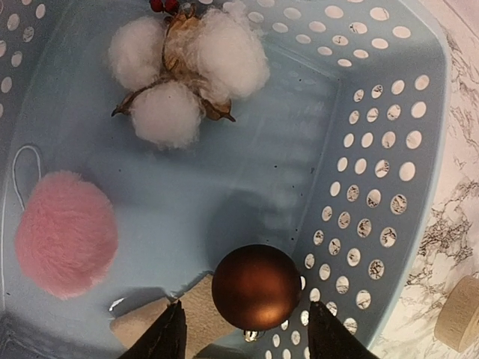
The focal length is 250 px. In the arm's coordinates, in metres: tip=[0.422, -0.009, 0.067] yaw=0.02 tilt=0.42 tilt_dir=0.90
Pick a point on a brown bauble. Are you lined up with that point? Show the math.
Brown bauble: pixel (257, 288)
Going straight down, the gripper lands at: (237, 296)
Gap right in the picture ≈ 0.009 m
Gap up in the picture ≈ 0.004 m
Picture right, in the arm's axes = (cos(yaw), sin(yaw)) = (cos(0.02), sin(0.02)) = (1.000, 0.020)
Picture up, in the arm's axes = (-sin(yaw), cos(yaw)) = (-0.020, 1.000)
Move = gap right × picture right + gap up × picture up = 0.009 × (1.000, 0.020) + 0.004 × (-0.020, 1.000) = (0.009, 0.004) m
New position = tip + move = (0.422, -0.009) + (0.009, 0.004) = (0.431, -0.005) m
Distance to move = √(0.009² + 0.004²) = 0.010 m
Lined up (within 0.02 m)? 0.010 < 0.02, so yes
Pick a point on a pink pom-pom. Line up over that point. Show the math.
Pink pom-pom: pixel (63, 233)
Going straight down, the gripper lands at: (237, 296)
Gap right in the picture ≈ -0.073 m
Gap up in the picture ≈ 0.034 m
Picture right, in the arm's axes = (cos(yaw), sin(yaw)) = (cos(0.02), sin(0.02)) = (1.000, 0.020)
Picture up, in the arm's axes = (-sin(yaw), cos(yaw)) = (-0.020, 1.000)
Move = gap right × picture right + gap up × picture up = -0.073 × (1.000, 0.020) + 0.034 × (-0.020, 1.000) = (-0.074, 0.033) m
New position = tip + move = (0.422, -0.009) + (-0.074, 0.033) = (0.348, 0.024) m
Distance to move = √((-0.074)² + 0.033²) = 0.081 m
Lined up before moving (within 0.02 m)? 0.081 ≥ 0.02, so no
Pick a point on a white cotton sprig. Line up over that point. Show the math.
White cotton sprig: pixel (187, 63)
Going straight down, the gripper lands at: (237, 296)
Gap right in the picture ≈ -0.017 m
Gap up in the picture ≈ 0.108 m
Picture right, in the arm's axes = (cos(yaw), sin(yaw)) = (cos(0.02), sin(0.02)) = (1.000, 0.020)
Picture up, in the arm's axes = (-sin(yaw), cos(yaw)) = (-0.020, 1.000)
Move = gap right × picture right + gap up × picture up = -0.017 × (1.000, 0.020) + 0.108 × (-0.020, 1.000) = (-0.019, 0.108) m
New position = tip + move = (0.422, -0.009) + (-0.019, 0.108) = (0.403, 0.099) m
Distance to move = √((-0.019)² + 0.108²) = 0.110 m
Lined up before moving (within 0.02 m)? 0.110 ≥ 0.02, so no
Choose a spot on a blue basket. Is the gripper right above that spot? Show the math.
Blue basket: pixel (374, 134)
Going straight down, the gripper lands at: (237, 296)
Gap right in the picture ≈ 0.077 m
Gap up in the picture ≈ 0.074 m
Picture right, in the arm's axes = (cos(yaw), sin(yaw)) = (cos(0.02), sin(0.02)) = (1.000, 0.020)
Picture up, in the arm's axes = (-sin(yaw), cos(yaw)) = (-0.020, 1.000)
Move = gap right × picture right + gap up × picture up = 0.077 × (1.000, 0.020) + 0.074 × (-0.020, 1.000) = (0.076, 0.076) m
New position = tip + move = (0.422, -0.009) + (0.076, 0.076) = (0.498, 0.067) m
Distance to move = √(0.076² + 0.076²) = 0.107 m
Lined up (within 0.02 m)? 0.107 ≥ 0.02, so no
